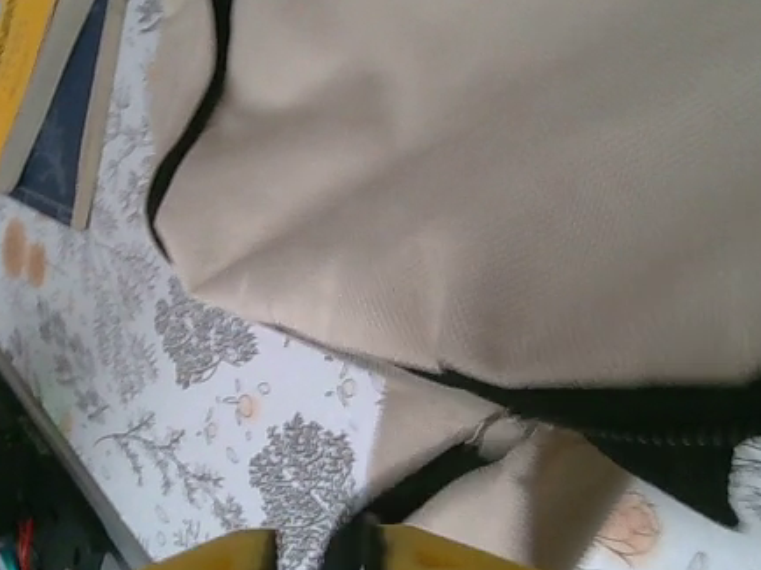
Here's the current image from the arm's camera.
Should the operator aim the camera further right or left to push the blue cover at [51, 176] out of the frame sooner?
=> Right
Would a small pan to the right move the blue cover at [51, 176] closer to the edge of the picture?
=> Yes
